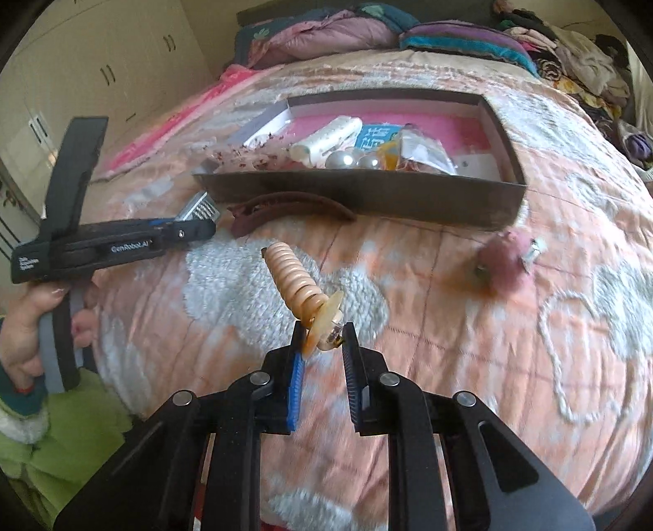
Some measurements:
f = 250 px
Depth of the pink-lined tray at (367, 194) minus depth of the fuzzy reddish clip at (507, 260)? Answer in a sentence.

The pink-lined tray at (367, 194) is farther by 2.4 inches.

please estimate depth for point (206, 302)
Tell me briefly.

Maybe 7.1 inches.

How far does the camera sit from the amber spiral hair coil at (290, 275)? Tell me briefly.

Estimated at 4.8 inches.

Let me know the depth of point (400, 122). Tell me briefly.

10.8 inches, roughly.

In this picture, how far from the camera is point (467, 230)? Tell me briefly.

6.3 inches or so.

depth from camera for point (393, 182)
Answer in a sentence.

The depth is 6.2 inches.

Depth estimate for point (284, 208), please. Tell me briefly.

Looks like 7.7 inches.

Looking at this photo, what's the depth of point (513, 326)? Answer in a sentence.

I'd say 4.5 inches.

